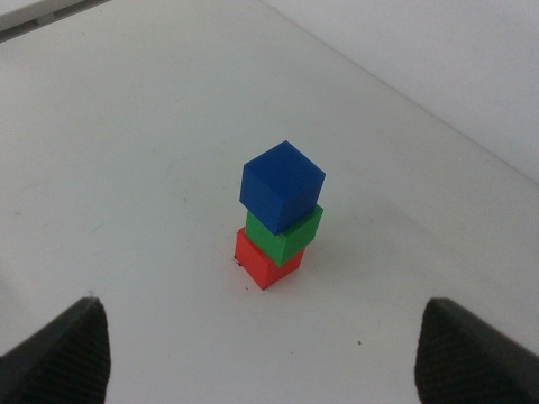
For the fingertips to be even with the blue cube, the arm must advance 11.9 inches.
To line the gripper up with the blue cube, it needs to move 1.3 inches to the right.
